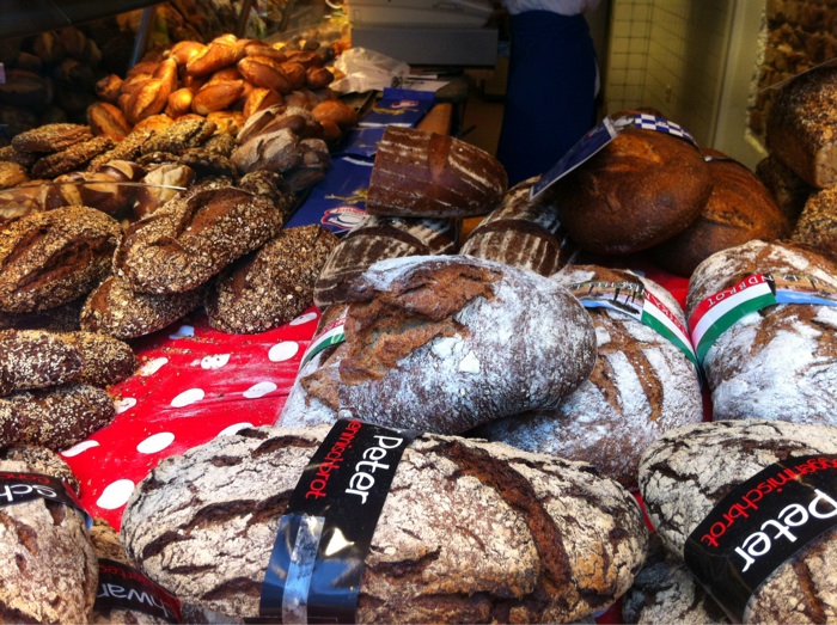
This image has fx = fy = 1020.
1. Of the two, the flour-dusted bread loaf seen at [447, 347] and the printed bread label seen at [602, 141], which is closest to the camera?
flour-dusted bread loaf
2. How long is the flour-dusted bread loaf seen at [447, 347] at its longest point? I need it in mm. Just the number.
267
